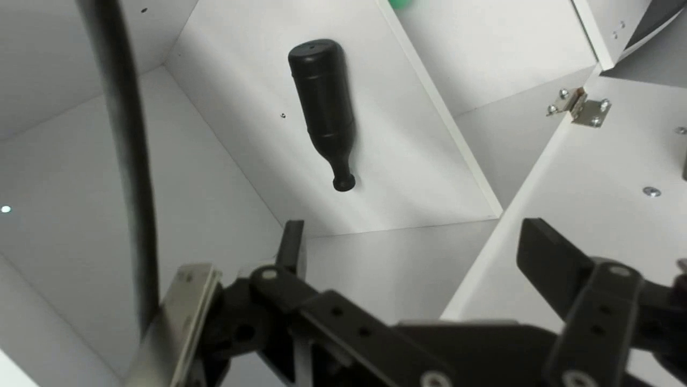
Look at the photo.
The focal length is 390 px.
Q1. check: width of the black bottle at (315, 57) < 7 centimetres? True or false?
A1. True

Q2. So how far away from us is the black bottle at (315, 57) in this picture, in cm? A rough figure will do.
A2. 25 centimetres from the camera.

